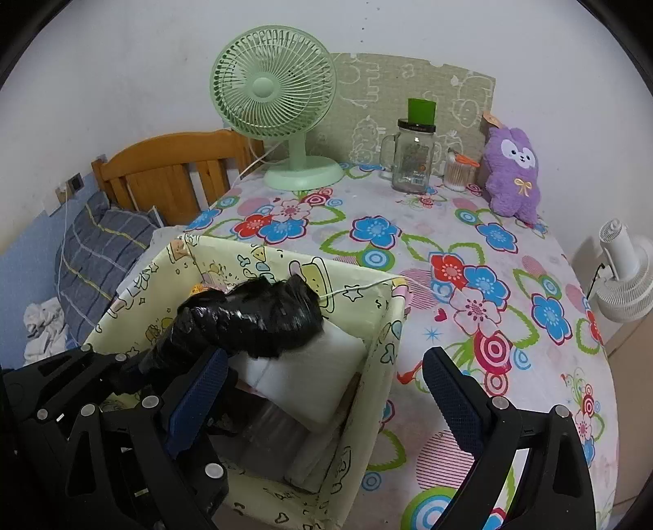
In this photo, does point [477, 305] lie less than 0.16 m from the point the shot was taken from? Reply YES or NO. NO.
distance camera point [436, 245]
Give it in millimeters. Roughly 336 mm.
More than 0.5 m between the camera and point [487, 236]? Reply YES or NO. NO.
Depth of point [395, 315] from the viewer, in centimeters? Roughly 13.5 cm.
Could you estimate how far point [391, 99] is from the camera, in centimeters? Roughly 44.5 cm.
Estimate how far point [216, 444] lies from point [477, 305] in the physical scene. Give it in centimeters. Roughly 30.1 cm.
